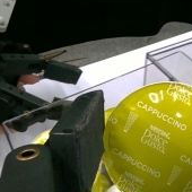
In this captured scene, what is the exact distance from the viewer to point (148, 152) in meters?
0.084

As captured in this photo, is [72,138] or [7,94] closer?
[72,138]

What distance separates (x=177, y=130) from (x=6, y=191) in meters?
0.053

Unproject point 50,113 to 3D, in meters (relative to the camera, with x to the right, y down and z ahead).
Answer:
(-0.034, 0.014, 0.201)

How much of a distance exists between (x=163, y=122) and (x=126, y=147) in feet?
0.051

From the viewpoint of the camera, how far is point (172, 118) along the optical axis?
0.270 ft

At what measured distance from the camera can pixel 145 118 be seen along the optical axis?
0.084 m

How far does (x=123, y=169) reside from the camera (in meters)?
0.087

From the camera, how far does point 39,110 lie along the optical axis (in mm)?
195

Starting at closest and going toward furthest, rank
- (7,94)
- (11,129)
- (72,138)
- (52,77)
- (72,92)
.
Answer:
(72,138)
(11,129)
(7,94)
(52,77)
(72,92)

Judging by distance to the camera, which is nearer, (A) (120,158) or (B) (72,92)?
(A) (120,158)

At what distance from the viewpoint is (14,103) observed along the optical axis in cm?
21.3

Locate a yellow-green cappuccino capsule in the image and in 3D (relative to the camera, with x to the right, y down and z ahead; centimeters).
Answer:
(168,142), at (2.5, 1.6, 8.2)

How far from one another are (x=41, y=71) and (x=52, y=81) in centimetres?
8.4

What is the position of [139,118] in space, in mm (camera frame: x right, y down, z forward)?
(15, 8, 85)

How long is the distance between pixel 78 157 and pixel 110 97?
156 mm

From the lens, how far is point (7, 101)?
208 mm

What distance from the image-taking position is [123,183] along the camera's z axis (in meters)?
0.088
